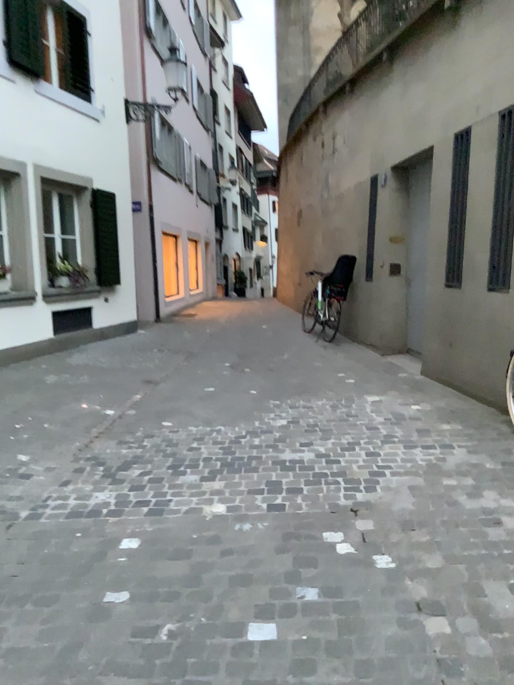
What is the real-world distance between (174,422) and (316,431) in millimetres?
1160

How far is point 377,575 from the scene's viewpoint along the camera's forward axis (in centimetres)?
231

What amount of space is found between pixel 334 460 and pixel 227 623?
172cm

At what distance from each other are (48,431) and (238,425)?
4.94ft

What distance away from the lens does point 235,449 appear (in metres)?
3.95

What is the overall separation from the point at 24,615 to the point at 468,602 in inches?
66.5

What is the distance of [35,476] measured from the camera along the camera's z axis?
143 inches

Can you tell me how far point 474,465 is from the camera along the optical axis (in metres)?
3.46

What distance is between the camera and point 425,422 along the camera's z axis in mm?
4352

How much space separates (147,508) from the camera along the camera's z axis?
3070 mm

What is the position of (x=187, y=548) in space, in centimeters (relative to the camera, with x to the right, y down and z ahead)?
(-32, 99, 262)

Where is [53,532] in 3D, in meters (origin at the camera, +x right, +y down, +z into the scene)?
(-1.02, 1.00, 2.86)

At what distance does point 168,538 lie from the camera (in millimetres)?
2727

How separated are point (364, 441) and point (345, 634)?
6.84 feet

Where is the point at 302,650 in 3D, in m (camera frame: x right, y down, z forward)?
(0.16, 1.06, 1.91)

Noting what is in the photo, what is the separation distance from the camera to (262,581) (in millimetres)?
2316

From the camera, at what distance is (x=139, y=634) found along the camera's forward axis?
2047 millimetres

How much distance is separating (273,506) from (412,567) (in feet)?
2.83
